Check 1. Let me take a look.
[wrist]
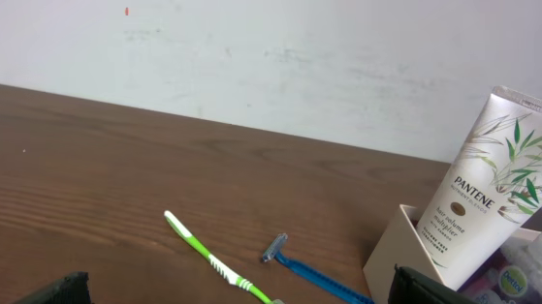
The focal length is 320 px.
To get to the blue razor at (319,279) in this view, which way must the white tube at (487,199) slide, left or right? left
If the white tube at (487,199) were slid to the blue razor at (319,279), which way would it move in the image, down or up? down
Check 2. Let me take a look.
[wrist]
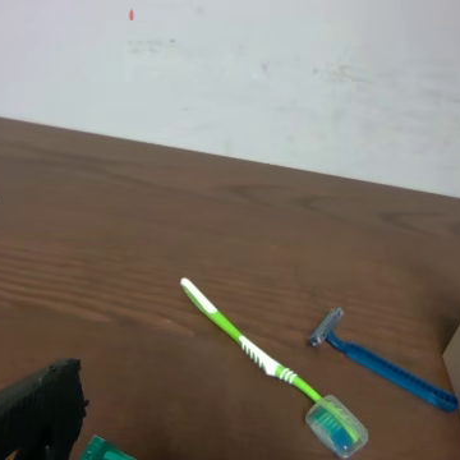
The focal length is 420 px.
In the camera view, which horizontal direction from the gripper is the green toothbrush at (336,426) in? right
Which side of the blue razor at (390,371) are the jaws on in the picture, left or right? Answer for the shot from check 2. left
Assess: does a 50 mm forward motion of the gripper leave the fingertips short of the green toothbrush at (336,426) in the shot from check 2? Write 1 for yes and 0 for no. 1
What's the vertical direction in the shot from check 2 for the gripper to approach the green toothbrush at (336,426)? down
